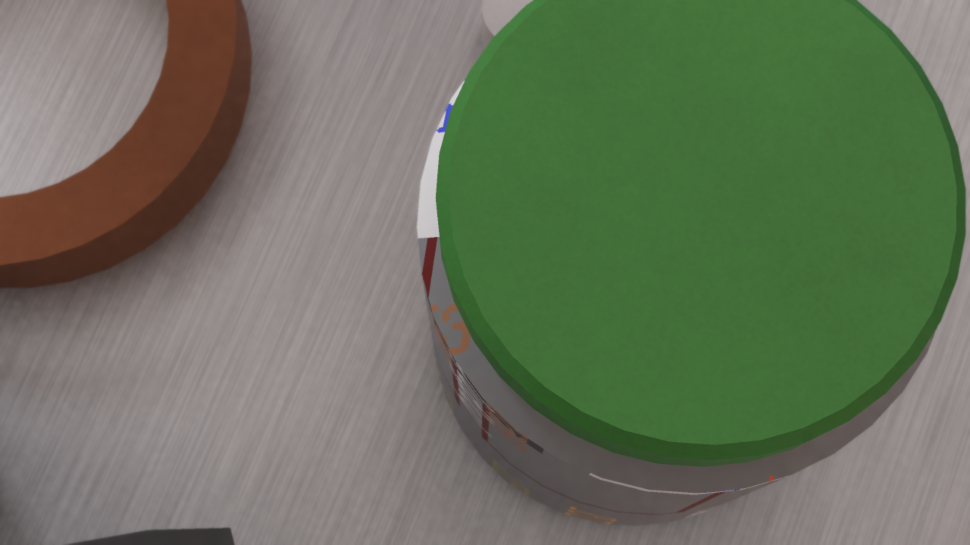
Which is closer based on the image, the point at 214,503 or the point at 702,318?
the point at 702,318

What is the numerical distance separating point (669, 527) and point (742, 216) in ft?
0.43

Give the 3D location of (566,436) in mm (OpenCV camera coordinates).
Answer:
(13, 25, 242)

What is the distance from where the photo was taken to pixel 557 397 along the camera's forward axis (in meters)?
0.23

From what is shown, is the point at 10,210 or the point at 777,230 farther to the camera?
the point at 10,210

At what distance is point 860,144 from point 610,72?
0.04 m

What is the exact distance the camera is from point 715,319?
0.750 ft

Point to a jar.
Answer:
[684,245]

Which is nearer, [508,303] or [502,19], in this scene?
[508,303]

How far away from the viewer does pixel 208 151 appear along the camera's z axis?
1.132 feet

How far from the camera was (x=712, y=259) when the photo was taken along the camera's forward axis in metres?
0.23

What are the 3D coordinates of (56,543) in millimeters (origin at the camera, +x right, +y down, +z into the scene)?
(-94, 60, 343)

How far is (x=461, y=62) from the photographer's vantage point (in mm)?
367

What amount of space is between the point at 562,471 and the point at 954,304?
137 millimetres

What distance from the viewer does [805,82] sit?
0.24 meters

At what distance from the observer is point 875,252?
231 mm

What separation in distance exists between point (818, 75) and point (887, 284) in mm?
34

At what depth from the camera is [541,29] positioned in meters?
0.24
